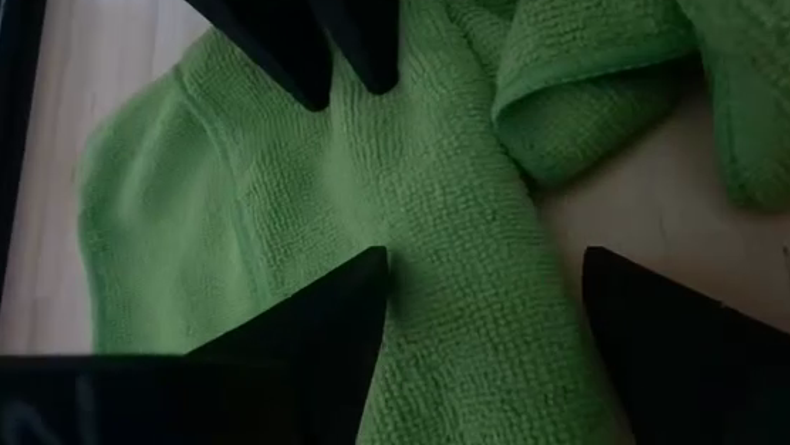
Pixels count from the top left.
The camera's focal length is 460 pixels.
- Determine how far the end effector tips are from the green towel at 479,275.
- Close to 13 millimetres.
